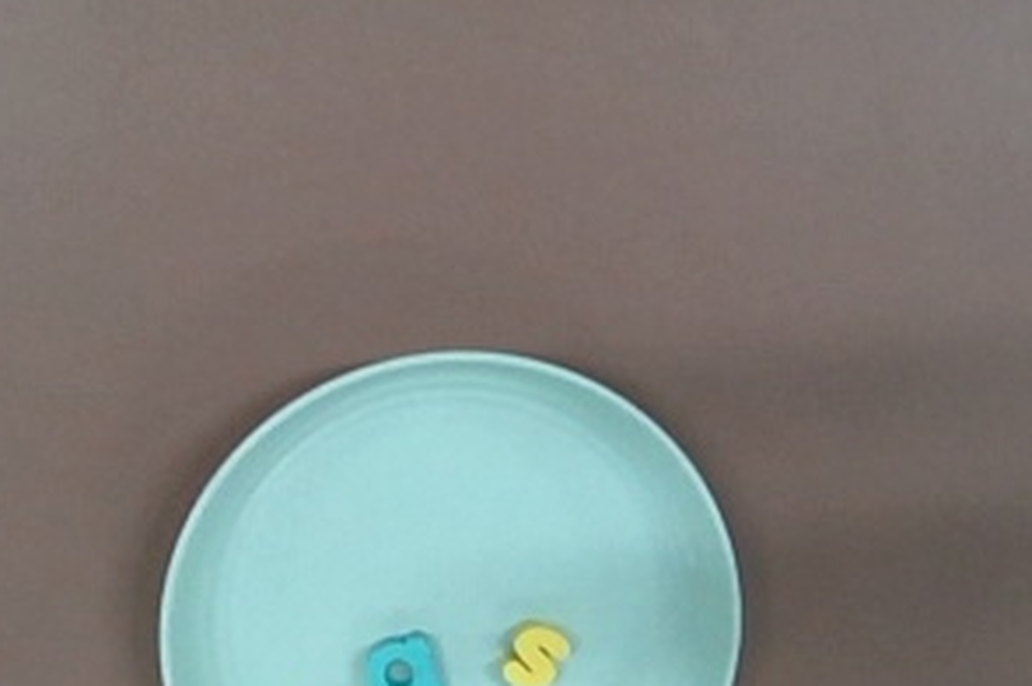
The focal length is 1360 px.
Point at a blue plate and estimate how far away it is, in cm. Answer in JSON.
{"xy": [449, 495], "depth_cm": 47.4}
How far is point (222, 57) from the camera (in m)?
0.442
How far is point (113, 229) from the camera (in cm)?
44.9
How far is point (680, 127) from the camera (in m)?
0.462
